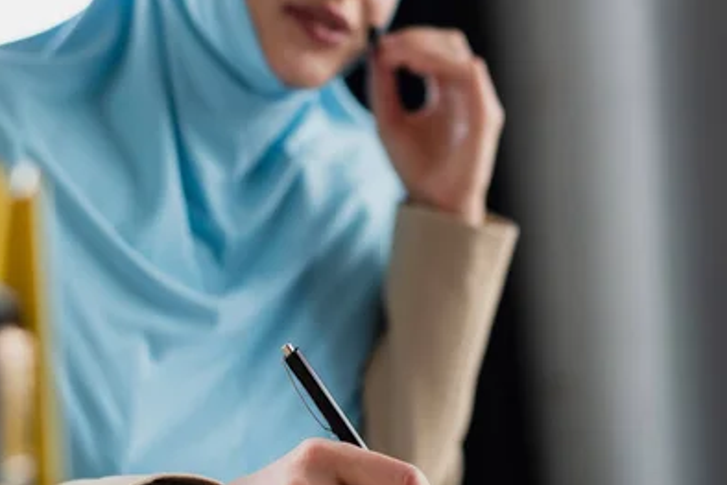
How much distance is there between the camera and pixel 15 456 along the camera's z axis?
0.42 m

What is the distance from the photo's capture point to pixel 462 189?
0.99 metres

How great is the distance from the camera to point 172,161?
3.12ft

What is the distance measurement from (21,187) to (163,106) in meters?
0.55

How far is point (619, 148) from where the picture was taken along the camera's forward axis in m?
1.06

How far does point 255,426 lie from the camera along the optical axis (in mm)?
912

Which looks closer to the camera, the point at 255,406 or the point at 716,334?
the point at 255,406

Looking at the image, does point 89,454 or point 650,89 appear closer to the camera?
point 89,454

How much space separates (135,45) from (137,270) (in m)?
0.19

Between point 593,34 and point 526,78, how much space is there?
3.3 inches

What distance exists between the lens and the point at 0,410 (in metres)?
0.40

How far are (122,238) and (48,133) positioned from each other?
0.34ft

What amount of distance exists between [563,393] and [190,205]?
14.5 inches

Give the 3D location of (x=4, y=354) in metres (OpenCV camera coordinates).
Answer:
(-0.12, 0.04, 0.39)

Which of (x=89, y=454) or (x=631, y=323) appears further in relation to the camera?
(x=631, y=323)

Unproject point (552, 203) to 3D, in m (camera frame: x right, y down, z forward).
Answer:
(0.17, -0.03, 1.04)

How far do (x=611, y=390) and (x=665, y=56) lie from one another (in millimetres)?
317

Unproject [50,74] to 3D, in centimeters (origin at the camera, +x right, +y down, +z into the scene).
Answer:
(-25, -13, 94)

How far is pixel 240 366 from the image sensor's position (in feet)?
3.06

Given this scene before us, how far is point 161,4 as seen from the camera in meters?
0.96

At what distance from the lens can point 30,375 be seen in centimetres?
40
